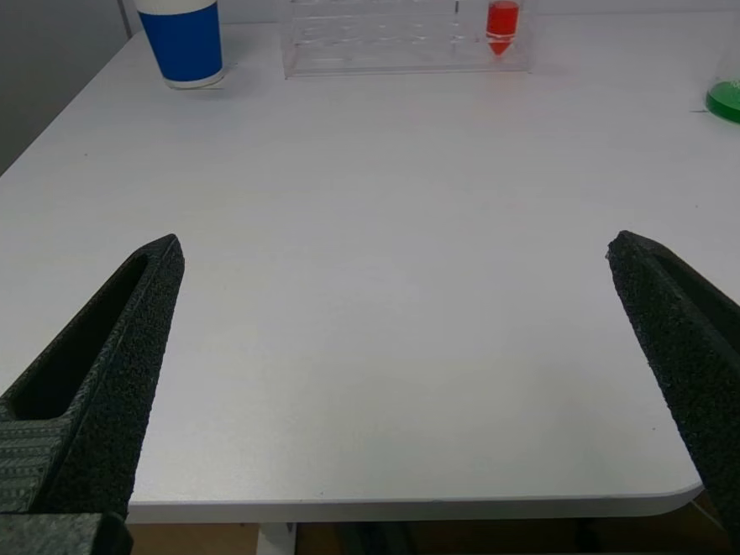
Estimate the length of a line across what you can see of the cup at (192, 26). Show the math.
Real size ≈ 6.7 cm
Edge pixels: (145, 30), (219, 24)
Apparent size = √((219 − 145)² + (30 − 24)²) = 74 px
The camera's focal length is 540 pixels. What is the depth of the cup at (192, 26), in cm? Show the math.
Distance = focal length × real size ÷ apparent size = 540 × 6.7 ÷ 74 = 48.9 cm
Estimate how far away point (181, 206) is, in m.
0.38
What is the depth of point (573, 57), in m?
0.56
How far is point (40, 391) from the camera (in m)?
0.08
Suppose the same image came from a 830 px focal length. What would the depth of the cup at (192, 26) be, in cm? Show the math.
Distance = focal length × real size ÷ apparent size = 830 × 6.7 ÷ 74 = 75.1 cm
